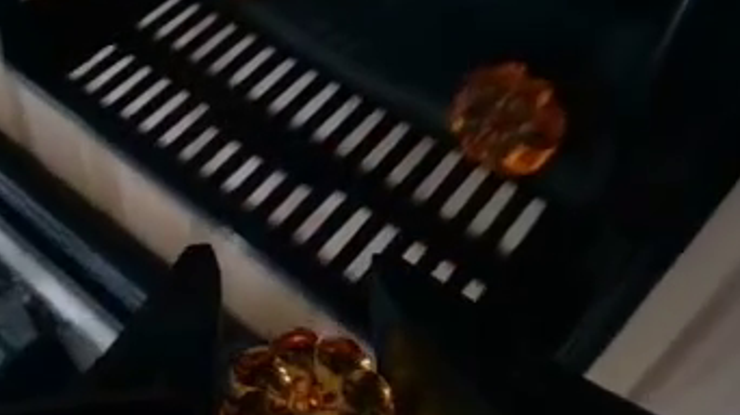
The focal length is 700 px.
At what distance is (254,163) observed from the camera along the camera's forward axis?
17.2 cm

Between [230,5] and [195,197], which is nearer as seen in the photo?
[195,197]

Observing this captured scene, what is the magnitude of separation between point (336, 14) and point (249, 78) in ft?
0.098

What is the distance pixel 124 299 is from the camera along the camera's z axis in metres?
0.360

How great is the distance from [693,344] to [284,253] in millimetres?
94

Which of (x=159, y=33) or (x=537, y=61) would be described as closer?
(x=537, y=61)

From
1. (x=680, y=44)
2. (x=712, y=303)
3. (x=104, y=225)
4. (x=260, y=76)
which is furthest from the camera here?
(x=104, y=225)

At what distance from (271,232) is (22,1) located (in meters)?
0.089

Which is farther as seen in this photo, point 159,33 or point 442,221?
point 159,33

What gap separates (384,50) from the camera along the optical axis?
0.556ft

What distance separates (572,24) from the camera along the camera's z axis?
138 millimetres

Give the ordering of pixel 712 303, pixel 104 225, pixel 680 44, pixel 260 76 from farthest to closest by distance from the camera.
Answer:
pixel 104 225 → pixel 260 76 → pixel 712 303 → pixel 680 44

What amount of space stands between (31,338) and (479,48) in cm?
454.8

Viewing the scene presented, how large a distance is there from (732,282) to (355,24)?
0.098 meters

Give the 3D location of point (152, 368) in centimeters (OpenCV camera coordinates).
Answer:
(-2.2, 1.6, 7.0)

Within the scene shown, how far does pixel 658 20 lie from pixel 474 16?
3.6cm

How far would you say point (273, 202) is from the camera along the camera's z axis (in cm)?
16.7

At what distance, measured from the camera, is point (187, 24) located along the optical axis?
0.623 feet

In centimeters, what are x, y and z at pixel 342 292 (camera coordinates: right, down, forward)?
(-0.7, 1.9, 15.8)

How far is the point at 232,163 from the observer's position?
172mm

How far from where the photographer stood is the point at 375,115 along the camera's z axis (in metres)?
0.177

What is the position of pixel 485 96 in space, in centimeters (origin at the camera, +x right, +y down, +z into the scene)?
(2.4, -2.4, 15.5)

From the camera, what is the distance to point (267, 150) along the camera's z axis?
174 millimetres
